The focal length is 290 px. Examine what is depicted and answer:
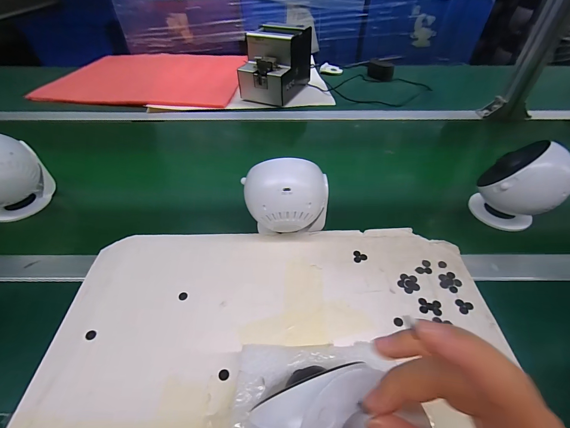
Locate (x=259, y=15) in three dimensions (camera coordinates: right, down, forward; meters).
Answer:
(-0.085, -0.657, 0.960)

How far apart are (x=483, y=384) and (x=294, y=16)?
1.122 meters

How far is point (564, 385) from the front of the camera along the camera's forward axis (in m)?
0.404

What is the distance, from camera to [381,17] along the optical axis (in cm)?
96.5

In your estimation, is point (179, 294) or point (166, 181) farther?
point (166, 181)

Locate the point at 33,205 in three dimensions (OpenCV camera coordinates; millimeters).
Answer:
(-422, -14, 485)

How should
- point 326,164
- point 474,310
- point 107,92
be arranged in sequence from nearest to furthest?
point 474,310 → point 107,92 → point 326,164

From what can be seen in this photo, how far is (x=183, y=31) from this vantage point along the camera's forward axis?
38.38 inches

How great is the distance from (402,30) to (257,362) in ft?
3.752

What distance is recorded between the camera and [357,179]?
1.231 meters

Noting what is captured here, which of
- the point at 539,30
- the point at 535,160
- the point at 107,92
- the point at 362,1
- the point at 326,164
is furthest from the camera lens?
the point at 326,164

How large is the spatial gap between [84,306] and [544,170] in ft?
1.970

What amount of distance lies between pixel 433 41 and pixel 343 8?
13.71 inches

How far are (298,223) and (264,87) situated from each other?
482 millimetres

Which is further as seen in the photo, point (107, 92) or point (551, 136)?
point (551, 136)

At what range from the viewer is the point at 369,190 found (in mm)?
1217

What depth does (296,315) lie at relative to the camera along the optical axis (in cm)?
34.2

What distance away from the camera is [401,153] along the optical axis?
3.674ft

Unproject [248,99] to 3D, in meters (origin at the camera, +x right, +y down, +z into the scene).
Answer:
(-0.094, -0.297, 0.749)

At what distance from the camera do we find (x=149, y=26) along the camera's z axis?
96.1 centimetres

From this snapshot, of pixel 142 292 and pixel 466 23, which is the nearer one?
pixel 142 292

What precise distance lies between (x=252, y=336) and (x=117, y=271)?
19.3 cm

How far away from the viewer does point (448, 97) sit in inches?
29.77
